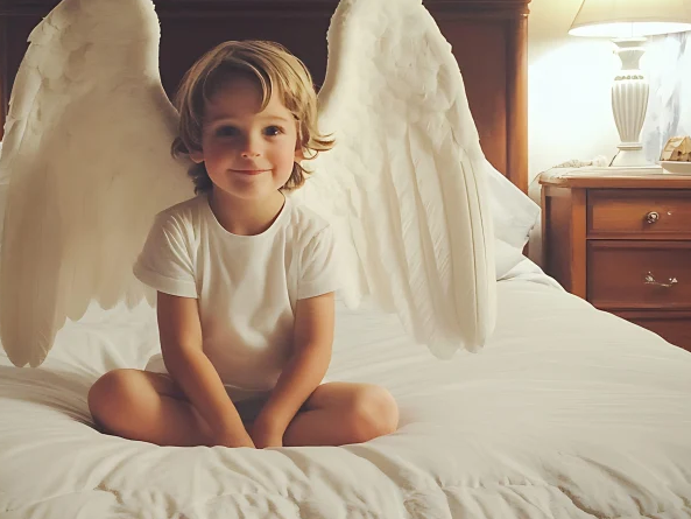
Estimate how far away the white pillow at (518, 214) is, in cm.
211.1
